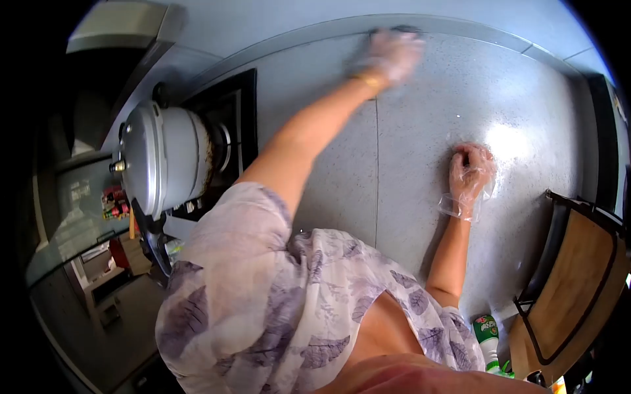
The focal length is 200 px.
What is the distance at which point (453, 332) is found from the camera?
20.8 centimetres

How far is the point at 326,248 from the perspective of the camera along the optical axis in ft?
0.801

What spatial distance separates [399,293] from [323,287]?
104 millimetres

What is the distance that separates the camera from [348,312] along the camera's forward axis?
0.166 m

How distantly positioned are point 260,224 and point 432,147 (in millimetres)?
329

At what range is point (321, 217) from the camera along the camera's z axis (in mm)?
450

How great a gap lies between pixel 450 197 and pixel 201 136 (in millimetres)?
501

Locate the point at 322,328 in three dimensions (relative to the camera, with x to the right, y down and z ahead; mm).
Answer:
(-5, 92, 140)

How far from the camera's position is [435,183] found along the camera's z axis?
350 mm

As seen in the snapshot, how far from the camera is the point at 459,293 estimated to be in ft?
1.098

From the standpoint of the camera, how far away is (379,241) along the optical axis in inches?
16.63

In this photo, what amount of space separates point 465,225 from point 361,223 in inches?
8.35

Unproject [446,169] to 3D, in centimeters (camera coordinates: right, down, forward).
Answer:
(22.1, -7.7, 33.3)

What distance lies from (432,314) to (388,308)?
0.064 meters

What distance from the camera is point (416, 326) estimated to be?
0.195m

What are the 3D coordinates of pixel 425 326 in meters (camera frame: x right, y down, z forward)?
(0.122, 0.146, 0.205)

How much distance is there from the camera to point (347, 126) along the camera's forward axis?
37.3 centimetres
